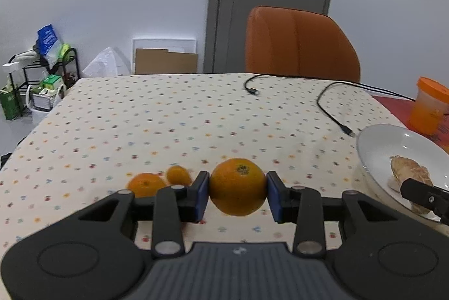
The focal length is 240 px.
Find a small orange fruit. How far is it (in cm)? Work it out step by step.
Location: (237, 181)
Edge pixels: (237, 158), (237, 216)
Size in the image = 216 - 158 = 58 px
Actual size ≈ 3.3 cm
Distance = focal length × actual size / size in the image = 240 × 3.3 / 58 = 13.7 cm
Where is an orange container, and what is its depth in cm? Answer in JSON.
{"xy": [434, 100], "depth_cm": 38.4}
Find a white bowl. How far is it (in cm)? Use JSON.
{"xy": [380, 142], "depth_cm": 32.6}
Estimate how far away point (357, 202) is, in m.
0.084
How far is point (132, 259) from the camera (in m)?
0.051
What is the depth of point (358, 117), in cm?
43.2
